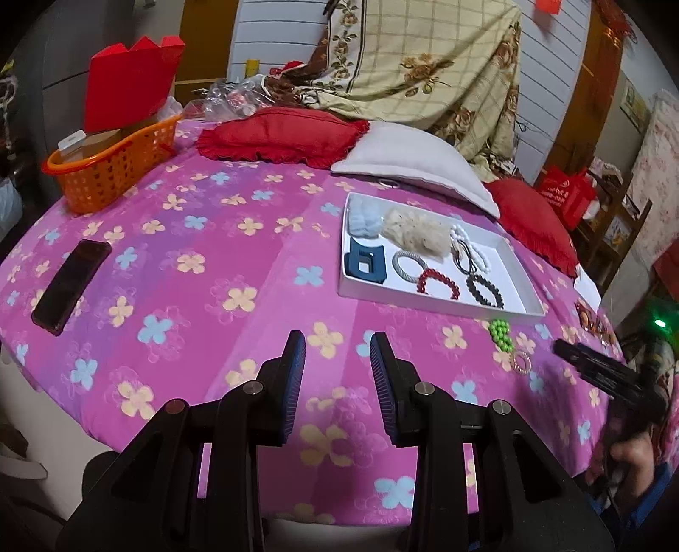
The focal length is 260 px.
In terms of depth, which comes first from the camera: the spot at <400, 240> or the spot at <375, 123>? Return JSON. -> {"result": "spot at <400, 240>"}
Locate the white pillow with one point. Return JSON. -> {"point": [411, 159]}
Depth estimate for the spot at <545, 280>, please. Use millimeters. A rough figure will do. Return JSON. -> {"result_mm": 452}
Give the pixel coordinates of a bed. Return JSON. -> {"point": [221, 263]}
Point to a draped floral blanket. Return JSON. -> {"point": [429, 63]}
